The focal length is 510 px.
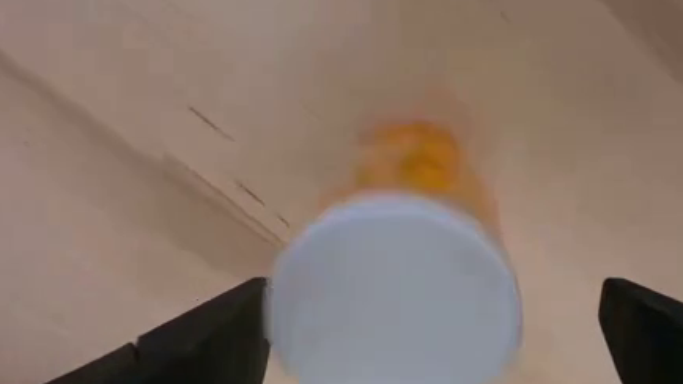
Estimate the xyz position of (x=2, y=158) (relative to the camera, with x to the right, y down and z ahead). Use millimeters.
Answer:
(-105, -10, 170)

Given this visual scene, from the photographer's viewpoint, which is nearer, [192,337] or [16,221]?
[192,337]

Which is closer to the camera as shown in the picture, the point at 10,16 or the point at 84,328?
the point at 10,16

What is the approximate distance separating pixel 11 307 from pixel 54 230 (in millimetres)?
41

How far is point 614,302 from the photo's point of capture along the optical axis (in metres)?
0.10

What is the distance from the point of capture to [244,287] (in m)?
0.10

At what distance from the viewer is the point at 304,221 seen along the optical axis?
15.9cm

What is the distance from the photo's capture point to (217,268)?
0.17 m

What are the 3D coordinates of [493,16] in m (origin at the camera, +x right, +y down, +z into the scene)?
(0.039, -0.045, 0.127)

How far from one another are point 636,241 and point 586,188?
0.94 inches

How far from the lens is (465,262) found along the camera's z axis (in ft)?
0.26

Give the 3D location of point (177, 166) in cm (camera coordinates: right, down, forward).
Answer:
(-4.9, -0.8, 16.0)

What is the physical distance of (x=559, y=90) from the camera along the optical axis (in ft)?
0.43

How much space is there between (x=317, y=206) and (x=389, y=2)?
2.44 inches

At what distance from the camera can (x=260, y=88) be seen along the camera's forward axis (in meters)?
0.15

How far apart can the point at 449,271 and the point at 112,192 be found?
0.12 metres

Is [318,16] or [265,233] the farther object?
[265,233]

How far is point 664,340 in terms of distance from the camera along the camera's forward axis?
0.255 ft

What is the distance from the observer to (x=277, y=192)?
15.7cm

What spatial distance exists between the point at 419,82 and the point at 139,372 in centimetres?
10.0

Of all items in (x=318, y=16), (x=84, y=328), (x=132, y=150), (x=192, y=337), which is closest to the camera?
(x=192, y=337)

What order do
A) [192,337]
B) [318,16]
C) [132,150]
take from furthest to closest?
[132,150] > [318,16] > [192,337]

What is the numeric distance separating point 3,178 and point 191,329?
0.13 meters
